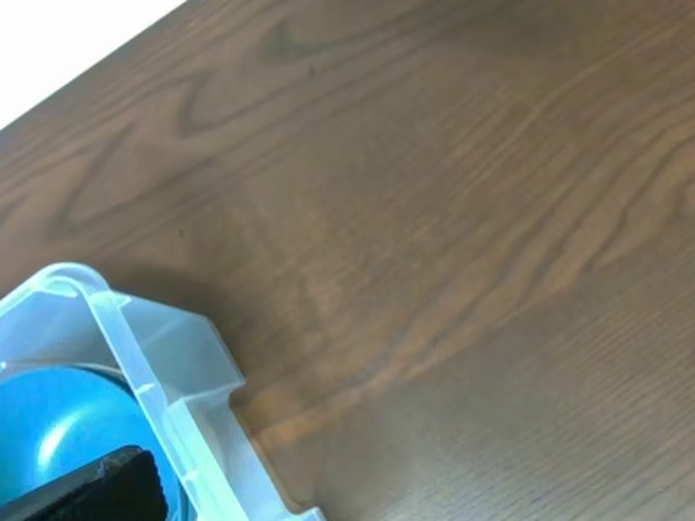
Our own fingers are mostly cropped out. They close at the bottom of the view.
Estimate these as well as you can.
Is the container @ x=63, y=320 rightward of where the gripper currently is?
No
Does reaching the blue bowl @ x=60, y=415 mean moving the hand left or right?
Left
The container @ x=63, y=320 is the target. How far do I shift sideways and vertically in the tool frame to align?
Left by 22.3 centimeters, then down by 9.1 centimeters
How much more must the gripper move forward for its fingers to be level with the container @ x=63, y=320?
Roughly 23.5 centimeters
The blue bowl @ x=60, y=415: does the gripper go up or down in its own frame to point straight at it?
Down
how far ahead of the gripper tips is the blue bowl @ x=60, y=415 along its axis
Roughly 24.6 centimeters
